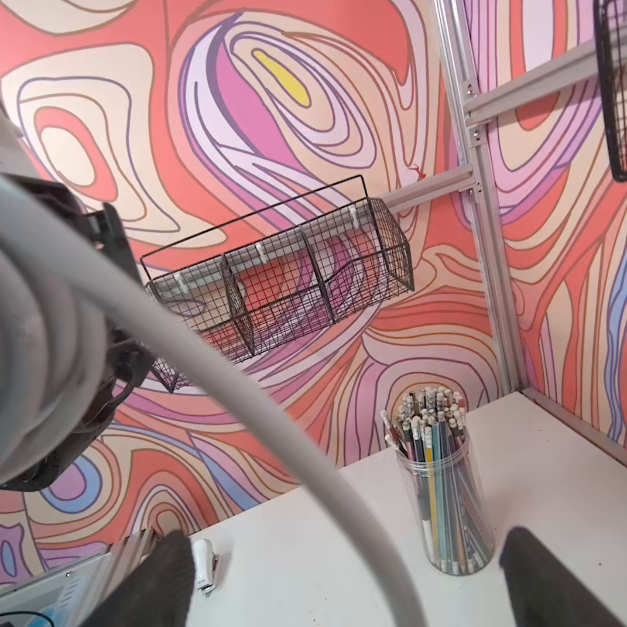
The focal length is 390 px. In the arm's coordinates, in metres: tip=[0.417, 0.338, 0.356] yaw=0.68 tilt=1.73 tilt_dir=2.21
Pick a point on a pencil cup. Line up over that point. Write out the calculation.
Pencil cup: pixel (444, 487)
Where the gripper would land: below the image
Offset right in the image ≈ 0.049 m
Offset up in the image ≈ 0.275 m
Image right, in the arm's axes = (cos(yaw), sin(yaw)) = (cos(0.68), sin(0.68)) = (0.778, 0.629)
Image up, in the arm's axes = (-sin(yaw), cos(yaw)) = (-0.629, 0.778)
Move = offset right × image right + offset up × image up = 0.049 × (0.778, 0.629) + 0.275 × (-0.629, 0.778) = (-0.135, 0.245) m
Target = tip + move = (0.417, 0.338) + (-0.135, 0.245) = (0.282, 0.583) m
Distance to move = √((-0.135)² + 0.245²) = 0.280 m
Lined up before moving (within 0.02 m)? 0.280 ≥ 0.02, so no
